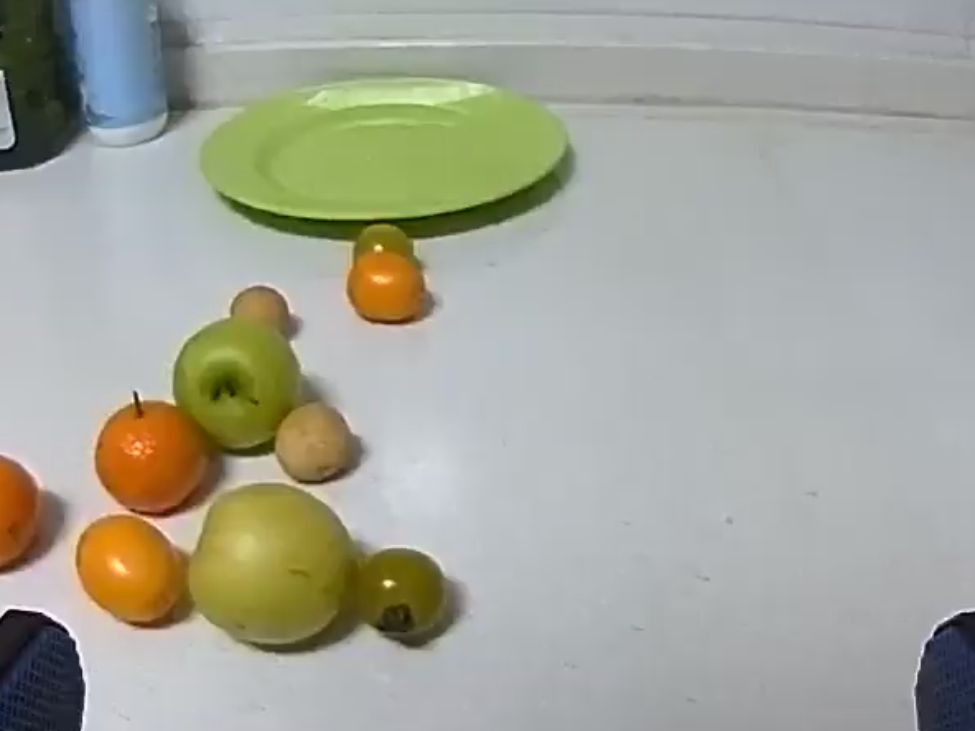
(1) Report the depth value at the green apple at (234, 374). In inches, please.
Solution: 14.4 inches.
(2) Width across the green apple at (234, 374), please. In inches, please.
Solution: 1.8 inches.
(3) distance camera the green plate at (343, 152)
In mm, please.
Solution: 629 millimeters.
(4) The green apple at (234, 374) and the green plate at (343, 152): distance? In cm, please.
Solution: 29.2 centimeters.
